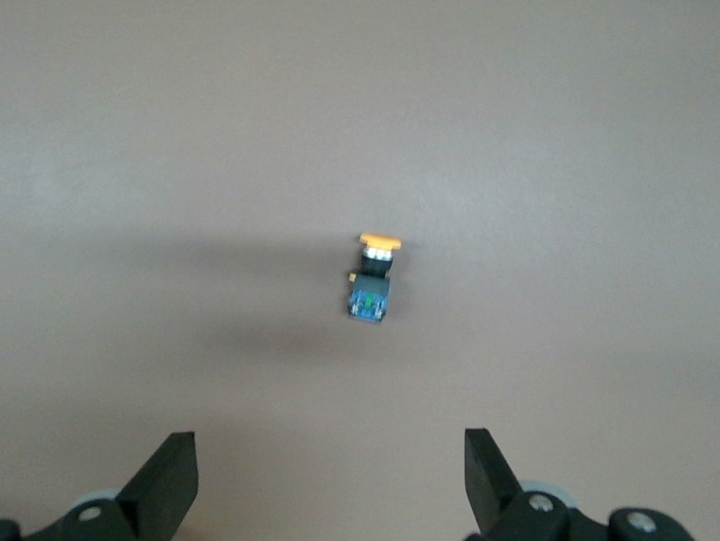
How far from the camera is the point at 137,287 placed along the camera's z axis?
44.8cm

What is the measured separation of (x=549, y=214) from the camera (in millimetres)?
428

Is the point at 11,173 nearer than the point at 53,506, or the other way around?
the point at 11,173

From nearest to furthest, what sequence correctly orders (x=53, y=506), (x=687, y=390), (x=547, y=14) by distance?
(x=547, y=14)
(x=687, y=390)
(x=53, y=506)

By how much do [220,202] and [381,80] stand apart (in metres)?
0.190

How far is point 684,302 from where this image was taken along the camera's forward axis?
0.431 metres

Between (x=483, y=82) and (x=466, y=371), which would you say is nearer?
(x=483, y=82)

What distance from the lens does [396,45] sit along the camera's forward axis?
16.45 inches

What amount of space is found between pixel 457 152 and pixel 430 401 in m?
0.240

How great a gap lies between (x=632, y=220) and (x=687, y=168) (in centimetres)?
6.8

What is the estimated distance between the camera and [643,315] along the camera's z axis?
0.434 metres

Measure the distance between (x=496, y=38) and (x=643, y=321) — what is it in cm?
30.1

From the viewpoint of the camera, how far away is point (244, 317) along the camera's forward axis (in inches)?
17.62

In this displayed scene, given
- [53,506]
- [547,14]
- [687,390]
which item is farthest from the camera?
[53,506]

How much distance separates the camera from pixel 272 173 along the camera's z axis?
433mm

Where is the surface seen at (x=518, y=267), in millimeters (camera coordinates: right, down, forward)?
(151, -3, 434)

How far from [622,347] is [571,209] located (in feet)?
0.470

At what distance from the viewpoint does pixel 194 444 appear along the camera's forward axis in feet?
0.507

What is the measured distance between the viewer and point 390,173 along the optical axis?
1.409 feet

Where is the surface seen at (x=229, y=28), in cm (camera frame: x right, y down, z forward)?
(-12.1, -22.4, 42.1)

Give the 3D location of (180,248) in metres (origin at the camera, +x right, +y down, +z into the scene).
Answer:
(-0.175, -0.021, 0.443)

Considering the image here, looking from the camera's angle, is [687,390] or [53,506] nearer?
[687,390]

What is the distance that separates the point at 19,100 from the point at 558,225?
527 mm
